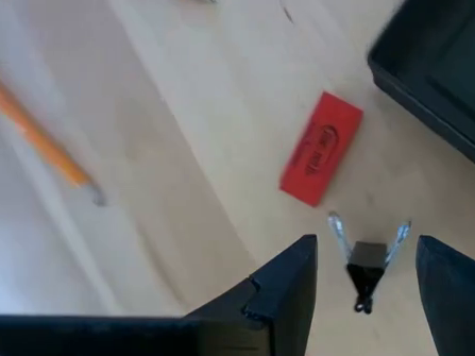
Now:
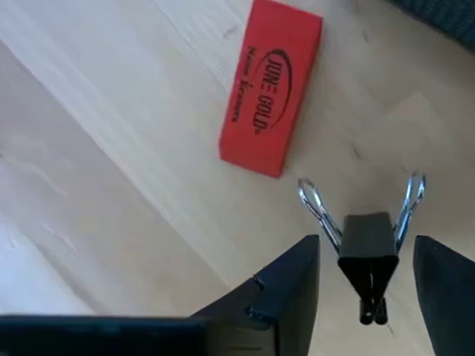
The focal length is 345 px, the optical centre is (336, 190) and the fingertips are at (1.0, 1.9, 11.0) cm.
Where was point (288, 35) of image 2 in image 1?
[339, 117]
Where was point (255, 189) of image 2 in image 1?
[298, 212]
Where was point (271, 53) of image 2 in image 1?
[326, 127]
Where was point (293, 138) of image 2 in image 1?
[331, 182]
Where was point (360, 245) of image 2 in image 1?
[362, 259]
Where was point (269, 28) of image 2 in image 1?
[327, 111]
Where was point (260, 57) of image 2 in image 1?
[319, 128]
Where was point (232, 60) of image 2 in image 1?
[300, 125]
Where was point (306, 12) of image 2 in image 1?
[353, 106]
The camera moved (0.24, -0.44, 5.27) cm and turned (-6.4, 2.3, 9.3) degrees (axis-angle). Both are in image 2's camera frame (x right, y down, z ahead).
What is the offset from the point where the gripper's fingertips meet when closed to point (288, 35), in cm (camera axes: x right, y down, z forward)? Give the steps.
In image 1: (339, 117)
Lens distortion: small
Corrected for the turn = (339, 117) rotated by (6.4, -2.3, -9.3) degrees = (310, 77)
Disparity in y = 77 − 35 = 42 px
Pixels from centre = 77 − 190 = -113 px
Depth = (focal length × move down − pixels from centre × move ahead) ÷ disparity = (345 × (-0.44) − (-113) × 5.27) ÷ 42 = (-151.8 − (-595.51)) ÷ 42 = 443.71 ÷ 42 = 10.6 cm
Right of the camera = (x − centre x) × depth ÷ focal length = (288 − 336) × 10.6 ÷ 345 = -1.5 cm
Down from the camera = (y − centre y) × depth ÷ focal length = (35 − 190) × 10.6 ÷ 345 = -4.8 cm
From the fingertips = (right, down, depth) − fingertips = (-1.5, -4.8, 10.6) − (1.0, 1.9, 11.0) = (-2.5, -6.7, -0.4) cm
Between the fingers? no
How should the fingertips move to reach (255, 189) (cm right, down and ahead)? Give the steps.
In image 1: (298, 212)
Lens distortion: small
Corrected for the turn = (298, 212) rotated by (6.4, -2.3, -9.3) degrees = (285, 181)
Disparity in x = 285 − 255 = 30 px
Pixels from centre = 285 − 336 = -51 px
Depth = (focal length × move right − pixels from centre × move ahead) ÷ disparity = (345 × 0.24 − (-51) × 5.27) ÷ 30 = (82.8 − (-268.77)) ÷ 30 = 351.57 ÷ 30 = 11.7 cm
Right of the camera = (x − centre x) × depth ÷ focal length = (255 − 336) × 11.7 ÷ 345 = -2.7 cm
Down from the camera = (y − centre y) × depth ÷ focal length = (189 − 190) × 11.7 ÷ 345 = 0.0 cm
From the fingertips = (right, down, depth) − fingertips = (-2.7, 0.0, 11.7) − (1.0, 1.9, 11.0) = (-3.7, -1.9, 0.7) cm
Between the fingers? maybe
